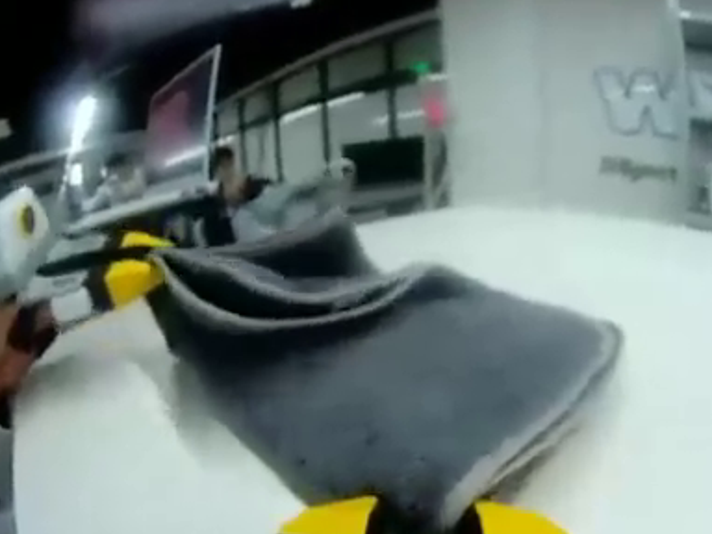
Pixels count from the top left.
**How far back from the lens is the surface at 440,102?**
2.66 meters

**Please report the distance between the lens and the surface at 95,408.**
0.22 meters

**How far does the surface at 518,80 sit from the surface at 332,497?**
2.83 meters

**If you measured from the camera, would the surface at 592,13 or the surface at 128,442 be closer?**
the surface at 128,442

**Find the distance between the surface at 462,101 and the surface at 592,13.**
1.20 meters

